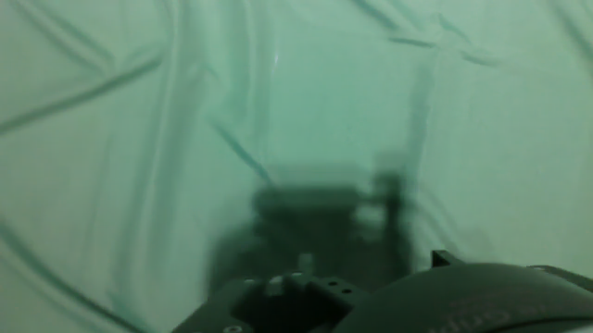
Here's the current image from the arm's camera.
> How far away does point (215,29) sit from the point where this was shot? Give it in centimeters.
Looks like 39.5 centimeters.
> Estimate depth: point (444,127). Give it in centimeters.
41.9 centimeters.
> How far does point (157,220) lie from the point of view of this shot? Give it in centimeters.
Roughly 41.3 centimeters from the viewpoint.
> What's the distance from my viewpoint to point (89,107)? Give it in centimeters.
39.6 centimeters, roughly.
